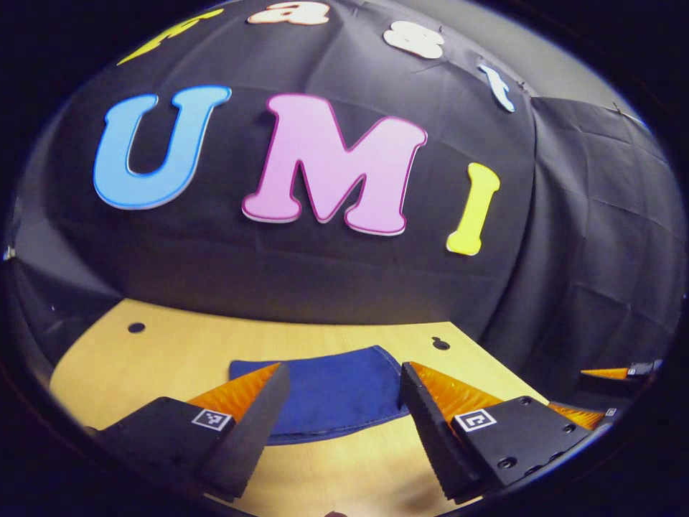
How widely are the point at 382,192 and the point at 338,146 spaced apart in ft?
0.402

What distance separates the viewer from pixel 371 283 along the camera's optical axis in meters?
0.462

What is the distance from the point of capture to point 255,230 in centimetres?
36.9

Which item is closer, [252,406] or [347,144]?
[252,406]

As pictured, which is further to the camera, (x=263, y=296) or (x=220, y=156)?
(x=263, y=296)

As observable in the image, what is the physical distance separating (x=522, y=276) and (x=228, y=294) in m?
0.772

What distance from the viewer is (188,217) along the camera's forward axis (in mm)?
325

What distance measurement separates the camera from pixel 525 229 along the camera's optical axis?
0.516 m

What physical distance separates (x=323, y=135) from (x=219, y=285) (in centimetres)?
36.3

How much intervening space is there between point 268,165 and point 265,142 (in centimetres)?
4.6

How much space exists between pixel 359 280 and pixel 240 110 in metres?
0.419

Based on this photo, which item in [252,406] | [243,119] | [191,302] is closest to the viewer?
[252,406]

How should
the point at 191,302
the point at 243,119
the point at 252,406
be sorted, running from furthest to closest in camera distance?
the point at 191,302, the point at 243,119, the point at 252,406

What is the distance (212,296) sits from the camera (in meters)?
0.405

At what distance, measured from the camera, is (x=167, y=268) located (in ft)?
1.173

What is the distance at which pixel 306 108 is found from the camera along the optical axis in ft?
0.969

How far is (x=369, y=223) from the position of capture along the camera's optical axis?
1.332 ft

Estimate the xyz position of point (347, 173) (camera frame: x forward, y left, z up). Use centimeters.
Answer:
(36.0, -0.4, 16.1)

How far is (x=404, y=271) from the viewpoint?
46.6cm

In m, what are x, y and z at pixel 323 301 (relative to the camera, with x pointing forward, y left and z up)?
(0.462, 0.044, -0.099)

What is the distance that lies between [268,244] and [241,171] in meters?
0.150

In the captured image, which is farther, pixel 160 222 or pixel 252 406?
pixel 160 222

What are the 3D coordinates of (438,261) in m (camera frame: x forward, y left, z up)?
(0.482, -0.210, -0.008)
